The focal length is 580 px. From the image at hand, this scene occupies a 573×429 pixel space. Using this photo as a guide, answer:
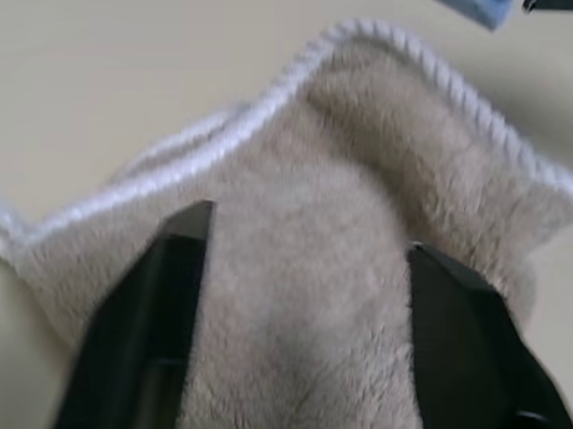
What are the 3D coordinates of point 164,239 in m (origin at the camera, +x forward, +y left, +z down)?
(0.102, 0.021, 0.004)

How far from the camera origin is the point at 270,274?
0.725 ft

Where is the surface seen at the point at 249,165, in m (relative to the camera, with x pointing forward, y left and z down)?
(0.243, 0.015, -0.020)

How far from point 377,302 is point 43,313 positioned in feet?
0.401

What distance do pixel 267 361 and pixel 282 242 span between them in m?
0.048

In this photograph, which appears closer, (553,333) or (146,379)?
(146,379)

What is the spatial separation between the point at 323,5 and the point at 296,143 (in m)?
0.152

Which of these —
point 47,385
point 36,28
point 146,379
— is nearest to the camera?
point 146,379

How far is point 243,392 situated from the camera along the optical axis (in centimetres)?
19.5

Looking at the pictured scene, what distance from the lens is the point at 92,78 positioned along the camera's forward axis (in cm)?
26.8

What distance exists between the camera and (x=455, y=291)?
0.352ft

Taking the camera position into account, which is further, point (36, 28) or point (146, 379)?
point (36, 28)

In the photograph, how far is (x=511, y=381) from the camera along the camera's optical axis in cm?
8.6

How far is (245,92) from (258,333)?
137 millimetres

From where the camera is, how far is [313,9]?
1.164 ft

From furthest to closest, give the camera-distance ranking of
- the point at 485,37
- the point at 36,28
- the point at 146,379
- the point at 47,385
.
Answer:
the point at 485,37, the point at 36,28, the point at 47,385, the point at 146,379

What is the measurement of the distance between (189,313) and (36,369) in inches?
5.09

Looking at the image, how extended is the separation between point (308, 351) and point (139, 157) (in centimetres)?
10.9

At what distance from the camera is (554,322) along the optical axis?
0.281 m

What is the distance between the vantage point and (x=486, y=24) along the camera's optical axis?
1.361ft

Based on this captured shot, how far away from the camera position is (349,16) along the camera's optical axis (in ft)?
1.198

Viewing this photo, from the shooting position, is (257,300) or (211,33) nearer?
(257,300)

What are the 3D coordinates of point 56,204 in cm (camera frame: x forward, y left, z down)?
(22.8, 9.0, -0.4)
